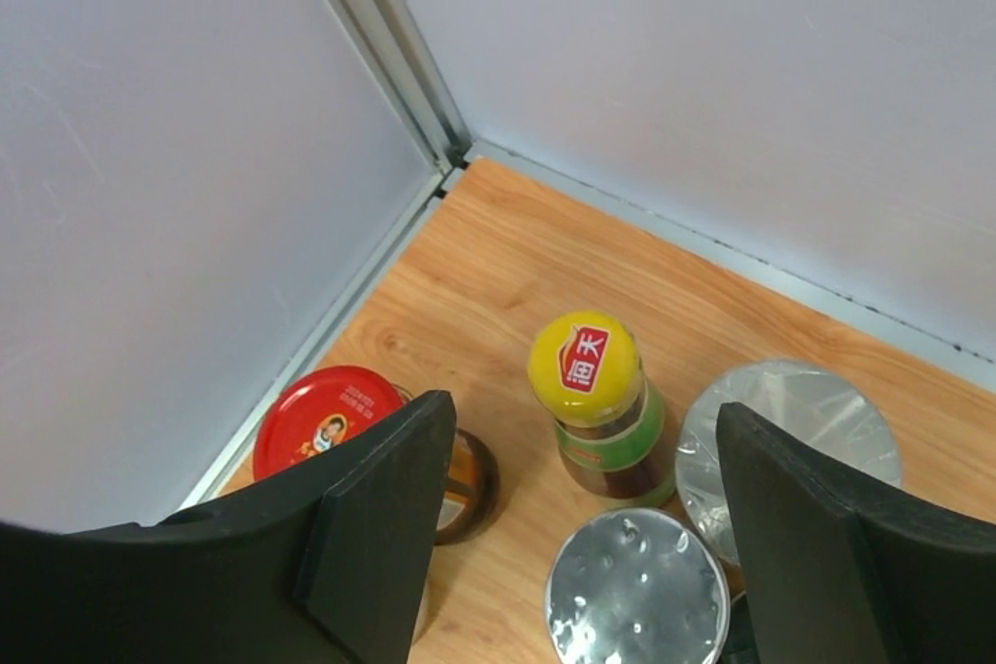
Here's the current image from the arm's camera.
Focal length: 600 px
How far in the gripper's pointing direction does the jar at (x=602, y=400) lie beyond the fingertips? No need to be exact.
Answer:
1 centimetre
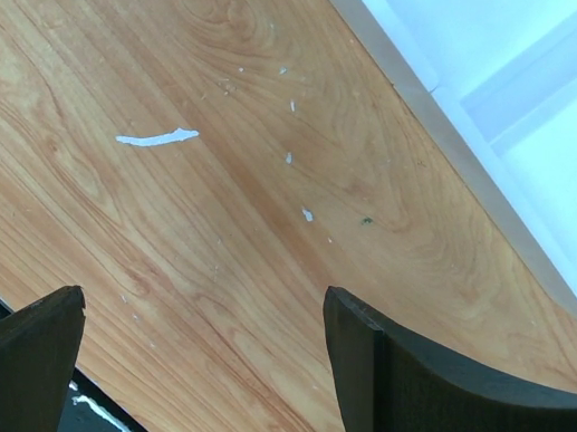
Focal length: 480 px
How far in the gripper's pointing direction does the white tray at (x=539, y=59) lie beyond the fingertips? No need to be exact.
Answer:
9 centimetres
